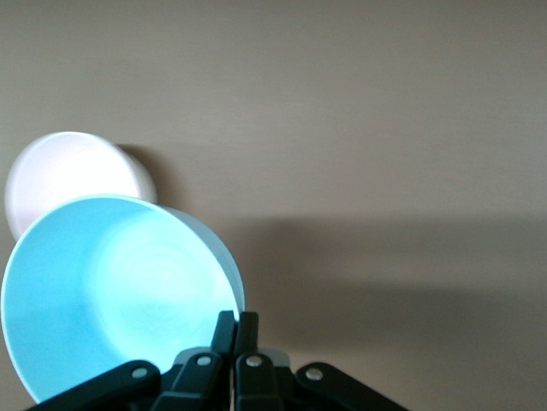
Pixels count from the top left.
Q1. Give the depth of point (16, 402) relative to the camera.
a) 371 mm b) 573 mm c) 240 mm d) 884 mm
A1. a

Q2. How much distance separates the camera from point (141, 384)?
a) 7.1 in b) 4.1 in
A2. b

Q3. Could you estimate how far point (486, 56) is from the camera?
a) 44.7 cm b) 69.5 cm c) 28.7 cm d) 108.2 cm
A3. c

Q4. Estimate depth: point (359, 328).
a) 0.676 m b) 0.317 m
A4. b

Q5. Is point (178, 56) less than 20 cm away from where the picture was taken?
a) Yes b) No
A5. b

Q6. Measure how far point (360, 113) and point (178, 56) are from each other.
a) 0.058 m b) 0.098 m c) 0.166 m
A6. c

